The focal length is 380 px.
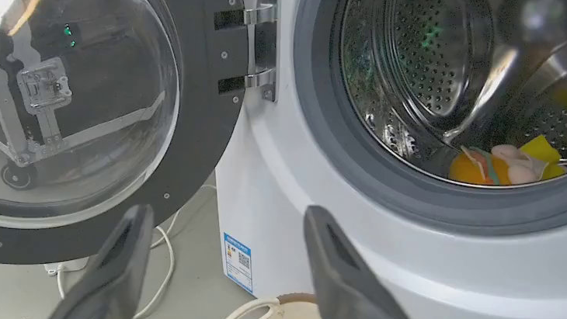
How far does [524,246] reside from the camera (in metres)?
0.377

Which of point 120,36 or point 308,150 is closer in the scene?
point 120,36

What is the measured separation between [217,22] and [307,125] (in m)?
0.164

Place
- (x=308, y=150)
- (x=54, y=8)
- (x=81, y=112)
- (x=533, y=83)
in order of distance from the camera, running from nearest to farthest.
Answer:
(x=54, y=8) < (x=81, y=112) < (x=308, y=150) < (x=533, y=83)

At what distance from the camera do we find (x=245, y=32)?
1.474 ft

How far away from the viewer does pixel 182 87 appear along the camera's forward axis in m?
0.423

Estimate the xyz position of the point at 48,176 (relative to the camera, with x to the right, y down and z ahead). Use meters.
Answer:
(-0.231, 0.015, 0.344)

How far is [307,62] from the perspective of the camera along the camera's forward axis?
458mm

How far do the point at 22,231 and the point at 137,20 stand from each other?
27.6 cm

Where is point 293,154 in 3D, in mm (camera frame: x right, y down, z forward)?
(11, -7, 524)

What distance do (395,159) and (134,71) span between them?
32.4cm

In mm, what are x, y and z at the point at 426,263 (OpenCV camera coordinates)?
(157, 117, 447)

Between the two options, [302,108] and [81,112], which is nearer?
[81,112]

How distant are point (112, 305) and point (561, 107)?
75.7cm

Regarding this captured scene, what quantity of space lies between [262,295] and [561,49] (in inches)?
23.49

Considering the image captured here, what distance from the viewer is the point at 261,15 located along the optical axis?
0.455 meters

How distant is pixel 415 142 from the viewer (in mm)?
765

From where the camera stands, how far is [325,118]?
0.472 metres

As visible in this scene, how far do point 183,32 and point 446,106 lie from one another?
0.541 metres

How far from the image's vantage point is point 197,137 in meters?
0.462

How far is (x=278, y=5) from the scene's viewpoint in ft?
1.494

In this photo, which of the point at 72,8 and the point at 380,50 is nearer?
the point at 72,8

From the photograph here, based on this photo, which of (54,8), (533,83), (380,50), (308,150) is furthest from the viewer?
(380,50)
